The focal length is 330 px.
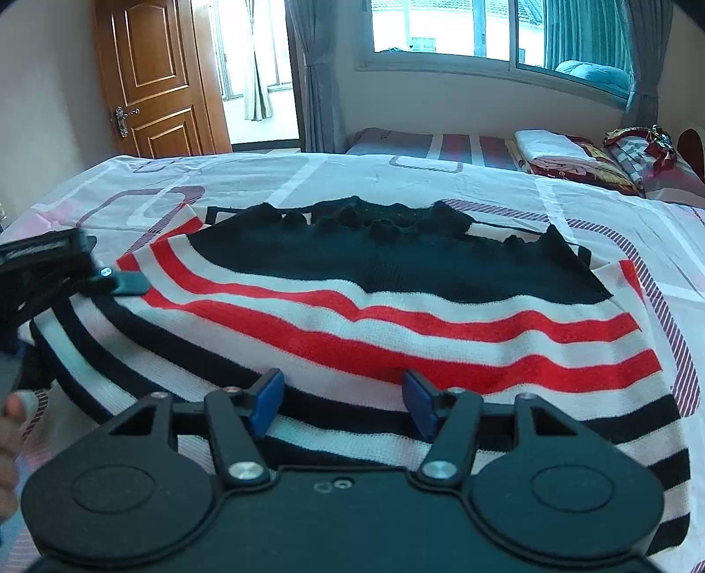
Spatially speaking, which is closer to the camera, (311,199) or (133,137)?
(311,199)

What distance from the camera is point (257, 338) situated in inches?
6.98

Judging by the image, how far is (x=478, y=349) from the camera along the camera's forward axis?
0.548ft

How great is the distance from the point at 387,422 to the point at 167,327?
0.148 metres

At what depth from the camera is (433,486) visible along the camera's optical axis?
5.3 cm

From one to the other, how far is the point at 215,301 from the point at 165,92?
7.249ft

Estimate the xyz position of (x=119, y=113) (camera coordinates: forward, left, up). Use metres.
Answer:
(1.339, 1.326, 1.071)

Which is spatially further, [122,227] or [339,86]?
[339,86]

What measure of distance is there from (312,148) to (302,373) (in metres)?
1.939

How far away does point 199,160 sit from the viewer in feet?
1.901

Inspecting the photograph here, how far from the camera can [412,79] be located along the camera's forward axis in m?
1.522

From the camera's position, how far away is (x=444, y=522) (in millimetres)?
43

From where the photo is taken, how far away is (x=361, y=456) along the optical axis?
0.454 ft

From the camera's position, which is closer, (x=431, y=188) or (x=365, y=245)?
(x=365, y=245)

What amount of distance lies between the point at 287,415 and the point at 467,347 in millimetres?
101

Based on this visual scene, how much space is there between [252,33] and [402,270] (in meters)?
3.997

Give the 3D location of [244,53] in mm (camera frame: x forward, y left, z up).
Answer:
(2868, 1180, 2808)

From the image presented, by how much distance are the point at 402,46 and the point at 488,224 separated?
194.9 centimetres

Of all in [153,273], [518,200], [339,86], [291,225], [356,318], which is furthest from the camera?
[339,86]

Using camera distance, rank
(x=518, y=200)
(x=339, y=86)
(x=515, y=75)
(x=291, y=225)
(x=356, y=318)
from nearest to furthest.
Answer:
(x=356, y=318) < (x=291, y=225) < (x=518, y=200) < (x=515, y=75) < (x=339, y=86)

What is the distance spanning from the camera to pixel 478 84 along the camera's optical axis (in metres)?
1.427

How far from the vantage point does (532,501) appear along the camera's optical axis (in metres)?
0.043

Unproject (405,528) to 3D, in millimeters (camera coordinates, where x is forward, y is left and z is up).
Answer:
(43, -9, -37)
